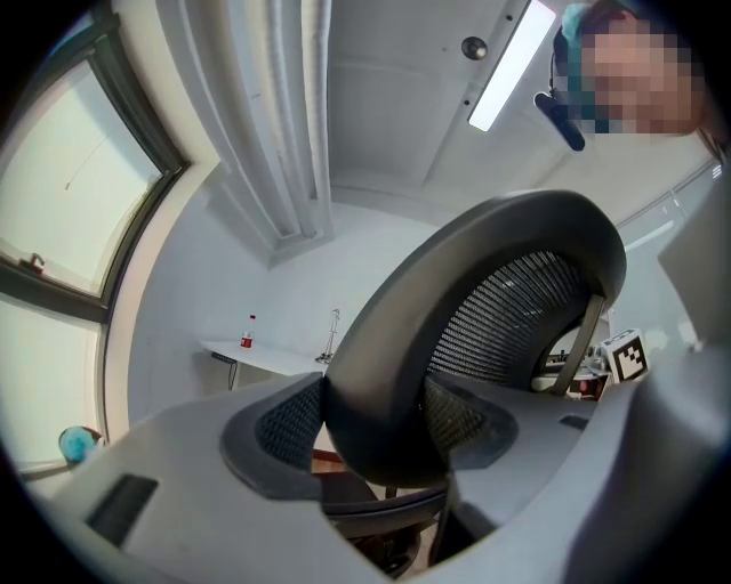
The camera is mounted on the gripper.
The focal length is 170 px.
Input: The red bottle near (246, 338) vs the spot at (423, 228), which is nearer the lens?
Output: the red bottle near (246, 338)
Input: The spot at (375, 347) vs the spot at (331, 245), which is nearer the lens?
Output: the spot at (375, 347)
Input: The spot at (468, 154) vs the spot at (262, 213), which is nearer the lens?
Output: the spot at (262, 213)
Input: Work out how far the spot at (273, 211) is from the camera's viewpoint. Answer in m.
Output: 1.32 m
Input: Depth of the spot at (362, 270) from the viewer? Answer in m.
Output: 1.60 m
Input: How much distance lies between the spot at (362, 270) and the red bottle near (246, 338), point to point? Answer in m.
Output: 1.09 m
